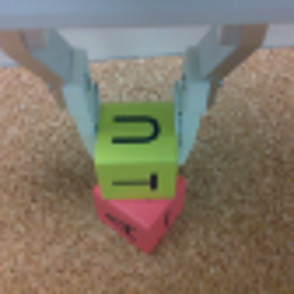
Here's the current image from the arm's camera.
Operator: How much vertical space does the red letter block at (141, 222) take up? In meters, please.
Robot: It's 0.037 m tall.
